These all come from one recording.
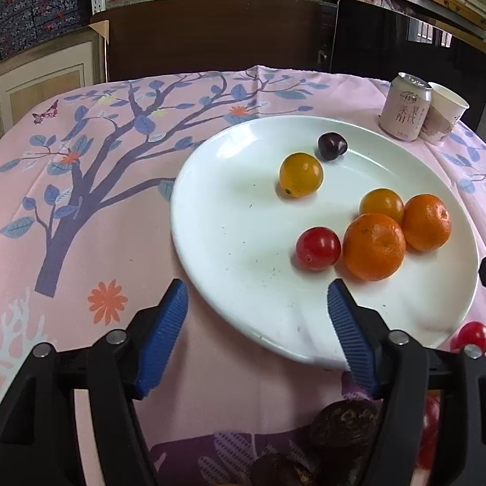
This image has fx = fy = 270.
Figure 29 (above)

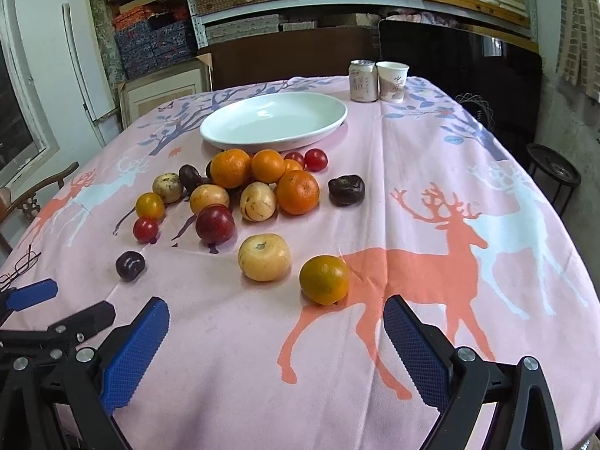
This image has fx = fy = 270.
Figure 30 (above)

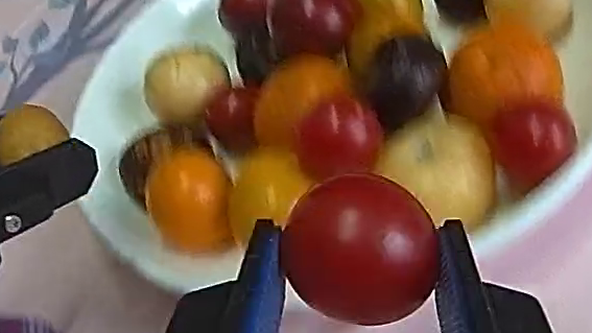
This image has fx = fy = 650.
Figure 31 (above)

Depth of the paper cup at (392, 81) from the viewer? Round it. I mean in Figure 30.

~0.47 meters

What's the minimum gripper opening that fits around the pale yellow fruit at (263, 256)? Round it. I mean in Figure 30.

~0.04 meters

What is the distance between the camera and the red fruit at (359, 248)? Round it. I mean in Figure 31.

~0.11 meters

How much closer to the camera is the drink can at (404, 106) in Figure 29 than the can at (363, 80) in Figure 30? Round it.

0.18 meters

